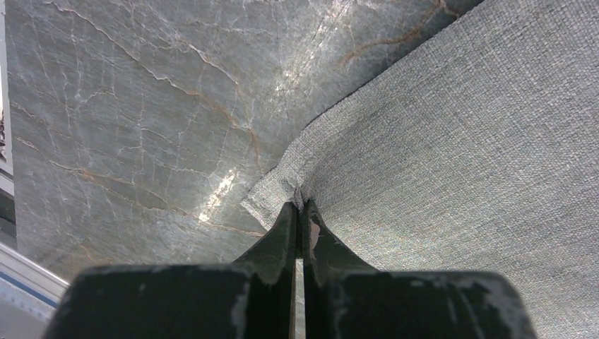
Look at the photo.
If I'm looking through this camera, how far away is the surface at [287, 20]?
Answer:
4.4 inches
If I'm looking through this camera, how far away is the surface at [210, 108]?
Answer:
5.5 inches
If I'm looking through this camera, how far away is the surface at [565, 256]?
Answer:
5.3 inches
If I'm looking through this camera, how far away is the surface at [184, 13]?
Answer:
4.7 inches
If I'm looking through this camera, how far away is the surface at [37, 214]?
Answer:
9.3 inches
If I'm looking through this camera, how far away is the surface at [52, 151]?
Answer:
7.4 inches
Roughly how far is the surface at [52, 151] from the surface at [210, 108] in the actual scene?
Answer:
4.9 inches
